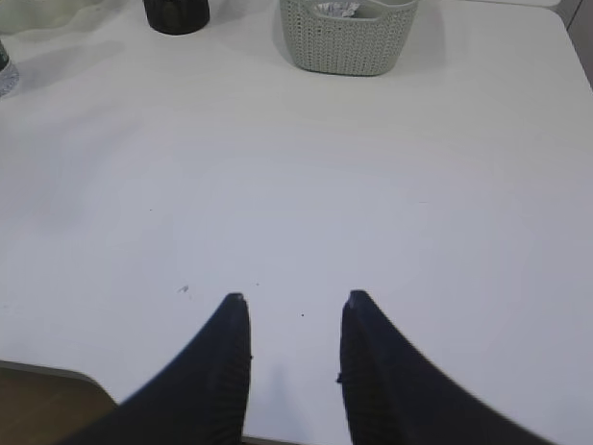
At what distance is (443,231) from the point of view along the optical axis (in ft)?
1.34

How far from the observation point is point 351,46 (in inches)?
19.64

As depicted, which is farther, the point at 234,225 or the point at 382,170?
the point at 382,170

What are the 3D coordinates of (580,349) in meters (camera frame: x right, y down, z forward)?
(0.205, 0.091, 0.345)

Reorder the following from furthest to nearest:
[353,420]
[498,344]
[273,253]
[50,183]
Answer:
[50,183] > [273,253] > [498,344] > [353,420]

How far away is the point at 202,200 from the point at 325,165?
121 millimetres

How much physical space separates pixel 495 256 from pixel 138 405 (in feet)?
1.22

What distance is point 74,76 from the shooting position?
1.746 feet

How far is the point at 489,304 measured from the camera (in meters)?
0.37

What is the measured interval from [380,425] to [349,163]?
38.8cm

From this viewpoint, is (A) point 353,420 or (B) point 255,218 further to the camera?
(B) point 255,218

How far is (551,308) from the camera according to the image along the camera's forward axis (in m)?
0.36

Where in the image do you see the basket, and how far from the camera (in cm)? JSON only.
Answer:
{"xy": [348, 37], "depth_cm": 48.9}

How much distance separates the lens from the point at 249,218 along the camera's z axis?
0.41 metres

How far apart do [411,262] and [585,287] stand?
0.14m

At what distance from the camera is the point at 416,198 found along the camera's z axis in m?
0.43

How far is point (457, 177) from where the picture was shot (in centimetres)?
44.6

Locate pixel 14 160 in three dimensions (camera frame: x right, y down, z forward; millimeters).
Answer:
(-268, -60, 452)
